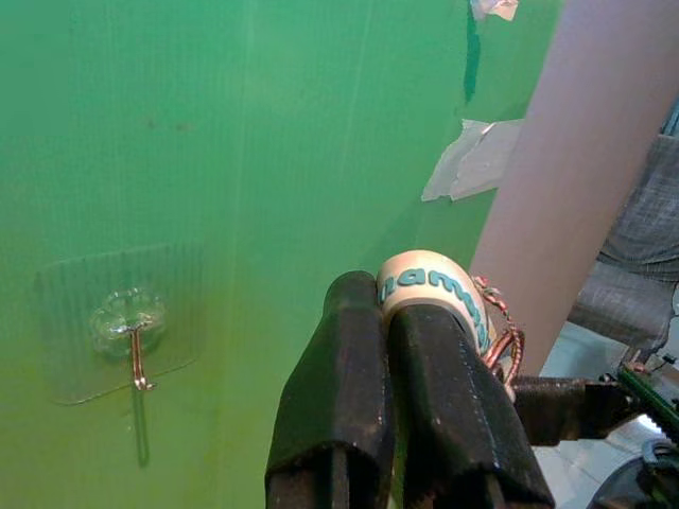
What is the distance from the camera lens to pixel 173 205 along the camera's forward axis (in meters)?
0.150

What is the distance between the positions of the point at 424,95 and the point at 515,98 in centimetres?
9.5

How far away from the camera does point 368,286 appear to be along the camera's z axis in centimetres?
9.1

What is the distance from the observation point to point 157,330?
6.65 inches

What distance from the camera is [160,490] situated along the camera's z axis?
0.208 m

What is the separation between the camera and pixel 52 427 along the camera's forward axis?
15.7 cm

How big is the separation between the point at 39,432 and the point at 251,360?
0.087m

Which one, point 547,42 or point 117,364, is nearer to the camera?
point 117,364

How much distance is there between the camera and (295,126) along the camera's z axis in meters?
0.170

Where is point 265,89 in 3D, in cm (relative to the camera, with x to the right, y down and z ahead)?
(-2.7, -6.0, 15.4)

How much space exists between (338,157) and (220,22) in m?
0.075

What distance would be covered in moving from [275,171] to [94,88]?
69 mm

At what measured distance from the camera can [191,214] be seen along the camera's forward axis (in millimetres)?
157

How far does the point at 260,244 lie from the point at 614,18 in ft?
1.104

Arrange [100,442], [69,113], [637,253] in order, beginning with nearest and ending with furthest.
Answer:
[69,113], [100,442], [637,253]

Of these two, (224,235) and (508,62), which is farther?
(508,62)

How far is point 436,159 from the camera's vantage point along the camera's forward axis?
0.806 feet

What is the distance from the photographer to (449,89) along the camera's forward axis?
22.5 centimetres

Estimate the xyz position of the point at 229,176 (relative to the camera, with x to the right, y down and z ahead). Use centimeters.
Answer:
(-4.1, -3.0, 16.0)

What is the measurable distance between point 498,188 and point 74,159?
0.903 feet

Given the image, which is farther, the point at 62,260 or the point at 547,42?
the point at 547,42

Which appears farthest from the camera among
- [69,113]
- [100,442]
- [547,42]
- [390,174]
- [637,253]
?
[637,253]

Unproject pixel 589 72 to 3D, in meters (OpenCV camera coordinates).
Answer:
(0.199, -0.148, 0.343)
